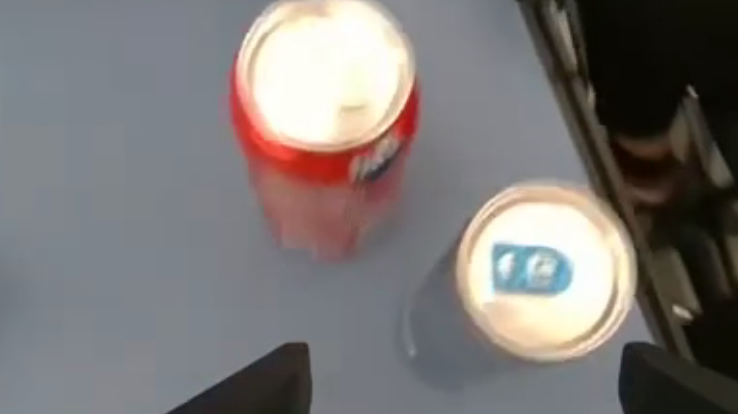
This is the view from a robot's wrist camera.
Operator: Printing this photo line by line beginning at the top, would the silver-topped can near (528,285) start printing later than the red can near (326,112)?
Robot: yes
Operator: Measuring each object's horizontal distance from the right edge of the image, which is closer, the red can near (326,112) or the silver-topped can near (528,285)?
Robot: the silver-topped can
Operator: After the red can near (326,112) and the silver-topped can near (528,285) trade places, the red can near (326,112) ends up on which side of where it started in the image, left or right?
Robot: right
